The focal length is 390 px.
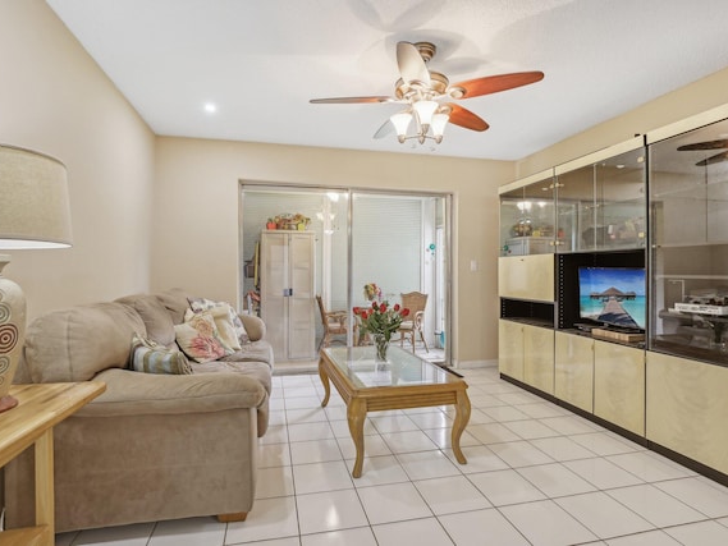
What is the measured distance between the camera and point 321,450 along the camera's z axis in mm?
2505

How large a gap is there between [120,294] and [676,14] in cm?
399

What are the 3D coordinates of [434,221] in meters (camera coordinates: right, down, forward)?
(0.87, -0.64, 4.86)

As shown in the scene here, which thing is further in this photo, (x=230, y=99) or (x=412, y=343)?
(x=412, y=343)

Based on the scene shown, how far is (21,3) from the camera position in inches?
69.1

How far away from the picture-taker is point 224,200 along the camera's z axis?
401 cm

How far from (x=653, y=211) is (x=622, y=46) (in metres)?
1.05

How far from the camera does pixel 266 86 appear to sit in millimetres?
2829

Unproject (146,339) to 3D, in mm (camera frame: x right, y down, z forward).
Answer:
(-1331, 406, 2305)

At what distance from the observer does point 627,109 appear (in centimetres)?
329

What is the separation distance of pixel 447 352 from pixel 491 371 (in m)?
0.55

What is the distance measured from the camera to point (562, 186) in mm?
3438

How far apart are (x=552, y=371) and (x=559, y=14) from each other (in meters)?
2.69

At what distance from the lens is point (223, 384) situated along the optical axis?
1694 millimetres

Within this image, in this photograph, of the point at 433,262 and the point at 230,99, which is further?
the point at 433,262

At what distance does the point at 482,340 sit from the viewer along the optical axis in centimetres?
473

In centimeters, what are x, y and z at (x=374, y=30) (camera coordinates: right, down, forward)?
(6, -137, 218)

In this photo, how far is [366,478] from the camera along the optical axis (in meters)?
2.17

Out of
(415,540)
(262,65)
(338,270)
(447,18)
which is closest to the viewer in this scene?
(415,540)

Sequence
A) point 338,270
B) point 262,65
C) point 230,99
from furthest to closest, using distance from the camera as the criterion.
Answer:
point 338,270 > point 230,99 > point 262,65

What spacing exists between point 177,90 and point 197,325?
1811 mm

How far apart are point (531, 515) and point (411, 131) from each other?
10.4 ft

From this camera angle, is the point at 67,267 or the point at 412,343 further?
the point at 412,343
